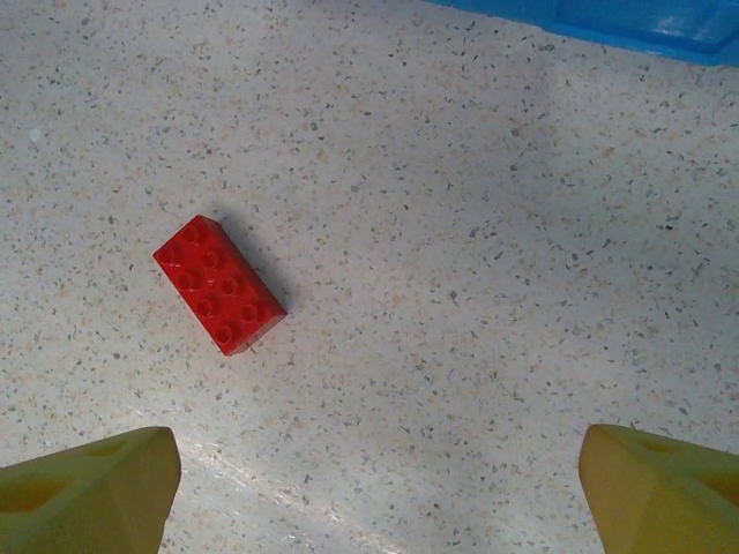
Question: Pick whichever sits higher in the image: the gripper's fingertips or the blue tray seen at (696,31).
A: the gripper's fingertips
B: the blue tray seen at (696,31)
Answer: B

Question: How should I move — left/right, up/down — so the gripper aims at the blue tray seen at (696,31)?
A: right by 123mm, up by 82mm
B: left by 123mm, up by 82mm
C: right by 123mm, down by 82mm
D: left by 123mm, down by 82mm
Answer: A

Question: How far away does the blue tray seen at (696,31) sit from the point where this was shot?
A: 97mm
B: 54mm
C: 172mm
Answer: C

